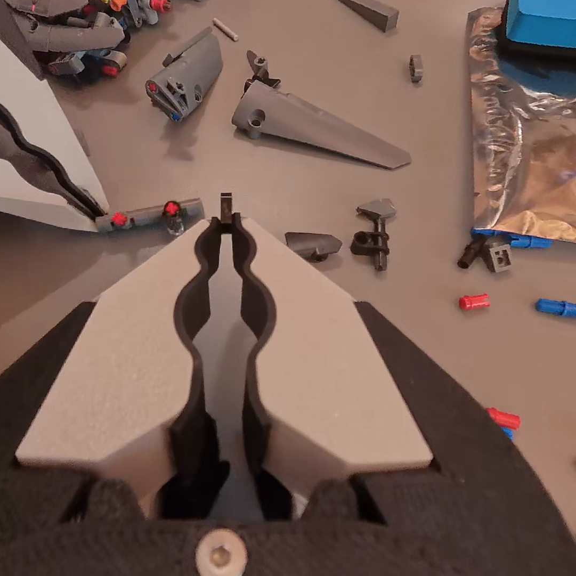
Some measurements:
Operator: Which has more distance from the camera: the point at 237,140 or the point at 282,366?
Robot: The point at 237,140
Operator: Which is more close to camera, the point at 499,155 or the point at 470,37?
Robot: The point at 499,155
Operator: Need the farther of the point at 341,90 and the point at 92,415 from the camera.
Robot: The point at 341,90
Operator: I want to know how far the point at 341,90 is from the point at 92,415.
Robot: 0.214 m
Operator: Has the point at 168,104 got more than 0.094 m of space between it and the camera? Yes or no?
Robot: Yes
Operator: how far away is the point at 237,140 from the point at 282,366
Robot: 0.165 m
